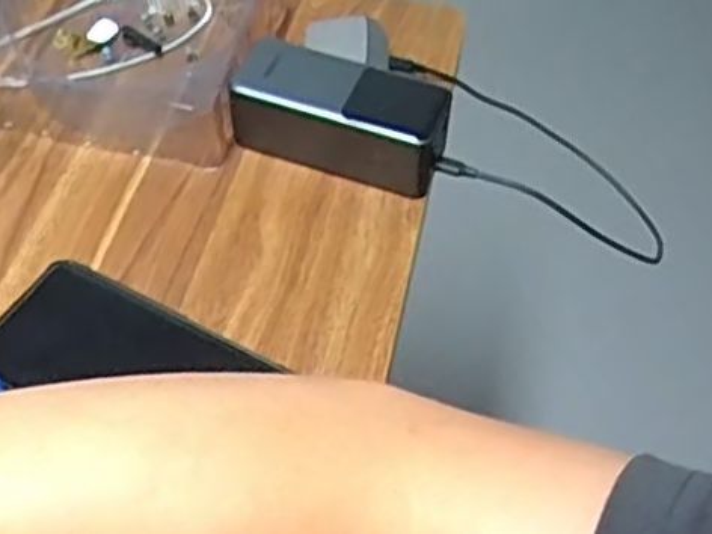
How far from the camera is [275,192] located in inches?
22.27

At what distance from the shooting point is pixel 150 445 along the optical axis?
20.2cm

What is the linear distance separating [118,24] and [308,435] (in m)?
0.508

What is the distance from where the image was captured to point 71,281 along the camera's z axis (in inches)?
19.49

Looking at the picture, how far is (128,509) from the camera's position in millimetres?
195

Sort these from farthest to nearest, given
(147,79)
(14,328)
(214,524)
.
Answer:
(147,79)
(14,328)
(214,524)

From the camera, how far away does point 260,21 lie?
653mm

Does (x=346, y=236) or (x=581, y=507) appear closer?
(x=581, y=507)

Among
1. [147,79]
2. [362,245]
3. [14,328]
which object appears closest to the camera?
[14,328]

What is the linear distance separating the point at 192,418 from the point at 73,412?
0.088 feet

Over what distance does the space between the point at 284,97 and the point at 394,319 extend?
0.490ft

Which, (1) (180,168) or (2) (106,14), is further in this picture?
(2) (106,14)

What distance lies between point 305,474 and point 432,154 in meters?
0.376

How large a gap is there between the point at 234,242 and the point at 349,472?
343 millimetres

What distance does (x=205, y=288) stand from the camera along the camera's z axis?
0.516 metres

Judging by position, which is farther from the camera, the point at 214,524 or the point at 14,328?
the point at 14,328

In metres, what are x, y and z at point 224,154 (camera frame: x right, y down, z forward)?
(-0.085, -0.072, 0.583)

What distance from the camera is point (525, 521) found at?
20.3 centimetres

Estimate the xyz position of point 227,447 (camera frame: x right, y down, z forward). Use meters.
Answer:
(-0.029, 0.041, 0.204)

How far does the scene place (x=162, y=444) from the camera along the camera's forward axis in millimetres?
203

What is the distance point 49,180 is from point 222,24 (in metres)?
0.180

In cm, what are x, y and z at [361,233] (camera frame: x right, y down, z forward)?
(0.3, -2.1, 54.8)

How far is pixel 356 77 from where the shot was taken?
0.558 m
